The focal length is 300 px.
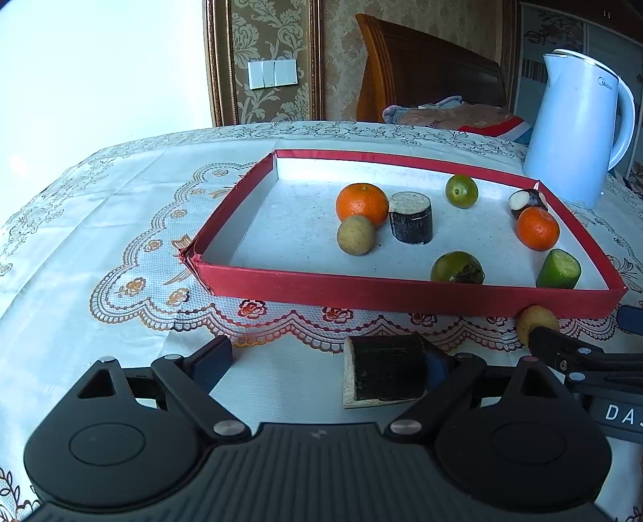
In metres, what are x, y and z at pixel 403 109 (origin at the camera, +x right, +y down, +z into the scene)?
(0.335, -0.620, 1.033)

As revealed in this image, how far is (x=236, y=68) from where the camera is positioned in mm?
714

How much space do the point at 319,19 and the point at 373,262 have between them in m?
1.02

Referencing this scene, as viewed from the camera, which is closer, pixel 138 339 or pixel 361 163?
pixel 138 339

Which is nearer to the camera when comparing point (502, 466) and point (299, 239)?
point (502, 466)

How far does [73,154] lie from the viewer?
23.38 inches

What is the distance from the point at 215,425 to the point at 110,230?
0.29 meters

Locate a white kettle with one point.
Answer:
(575, 137)

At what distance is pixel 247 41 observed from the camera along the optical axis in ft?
2.24

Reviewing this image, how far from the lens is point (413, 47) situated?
107.0cm

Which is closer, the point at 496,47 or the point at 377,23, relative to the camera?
the point at 377,23

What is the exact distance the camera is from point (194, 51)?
62.3 cm

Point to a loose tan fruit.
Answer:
(537, 319)

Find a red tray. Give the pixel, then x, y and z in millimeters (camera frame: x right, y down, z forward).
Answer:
(402,293), at (47, 15, 162)

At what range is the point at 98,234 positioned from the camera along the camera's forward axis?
0.26 m

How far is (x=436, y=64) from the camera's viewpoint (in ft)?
3.96

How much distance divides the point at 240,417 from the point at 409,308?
0.368 ft

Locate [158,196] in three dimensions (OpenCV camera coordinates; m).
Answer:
(-0.187, -0.083, 0.313)

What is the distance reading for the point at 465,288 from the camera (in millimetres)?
153

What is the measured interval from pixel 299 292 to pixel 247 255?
0.07 m
